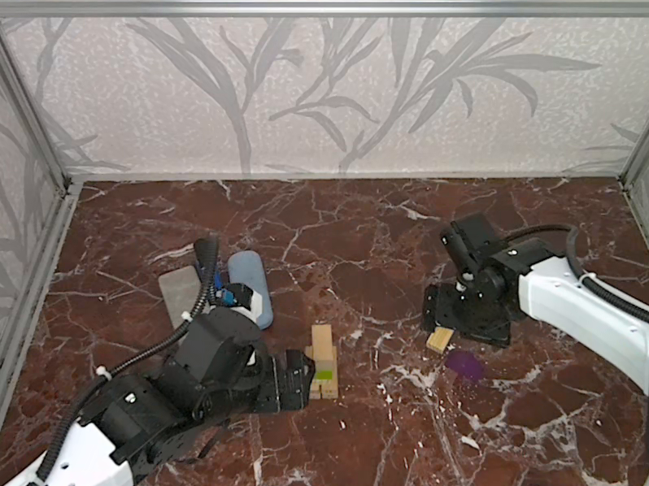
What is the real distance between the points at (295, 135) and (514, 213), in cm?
46.3
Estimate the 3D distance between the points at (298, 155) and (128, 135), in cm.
34.4
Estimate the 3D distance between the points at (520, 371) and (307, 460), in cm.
36.9
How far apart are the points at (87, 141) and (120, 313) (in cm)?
38.5
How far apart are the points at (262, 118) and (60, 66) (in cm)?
37.4
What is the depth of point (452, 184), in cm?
124.5
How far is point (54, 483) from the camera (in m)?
0.470
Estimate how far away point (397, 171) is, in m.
1.270
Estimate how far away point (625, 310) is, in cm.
55.5
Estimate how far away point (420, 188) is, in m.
1.230
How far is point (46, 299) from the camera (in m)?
1.057
